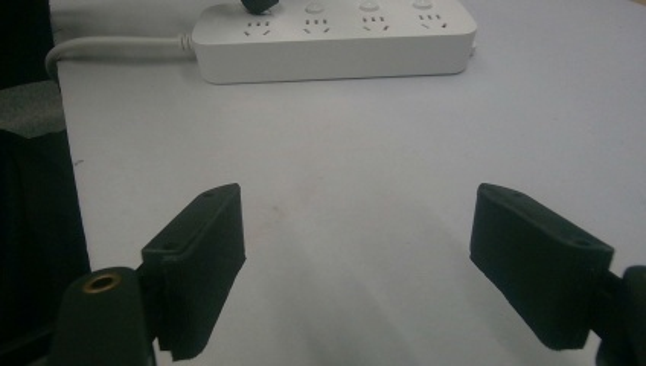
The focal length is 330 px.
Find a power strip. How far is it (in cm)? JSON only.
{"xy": [331, 38], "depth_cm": 22.3}
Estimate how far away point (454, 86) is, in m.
0.240
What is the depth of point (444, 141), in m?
0.202
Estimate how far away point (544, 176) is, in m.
0.183
